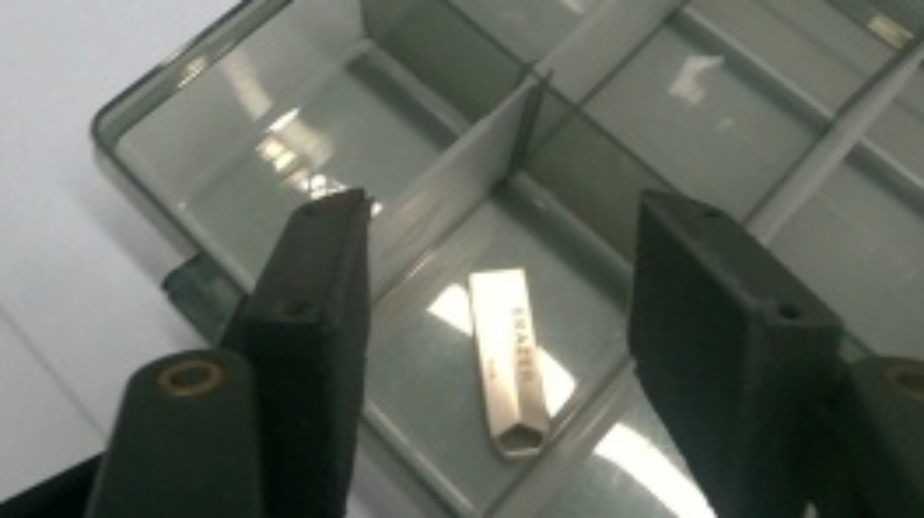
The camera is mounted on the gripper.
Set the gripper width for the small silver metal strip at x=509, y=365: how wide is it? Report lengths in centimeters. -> about 1.2 centimeters
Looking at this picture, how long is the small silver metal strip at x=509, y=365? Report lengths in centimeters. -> about 3.7 centimeters
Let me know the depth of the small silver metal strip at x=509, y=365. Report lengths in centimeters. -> about 15.4 centimeters
